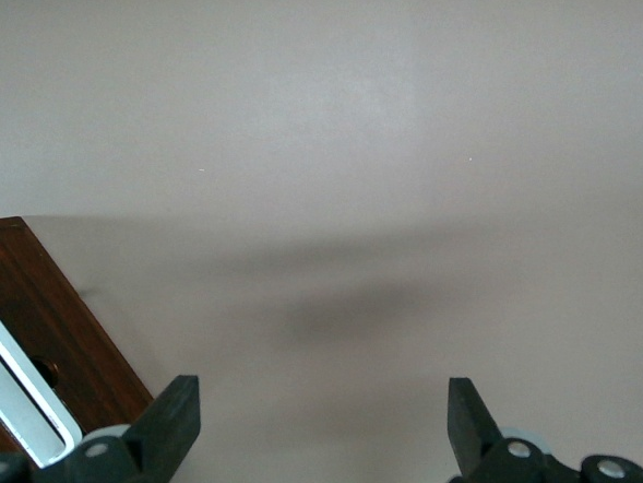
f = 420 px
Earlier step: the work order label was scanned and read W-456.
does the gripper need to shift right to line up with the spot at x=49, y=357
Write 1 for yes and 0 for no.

0

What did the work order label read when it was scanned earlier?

W-456

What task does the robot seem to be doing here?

Unclear; possibly approaching the wooden object

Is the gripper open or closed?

The gripper is open, with its two fingers spread apart.

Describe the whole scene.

Two dark gripper fingers reach in from the bottom of the view over a plain, pale grey-beige surface with soft shadows. At the left edge is part of a dark brown wood-grain object with a shiny silver metal piece and a round hole.

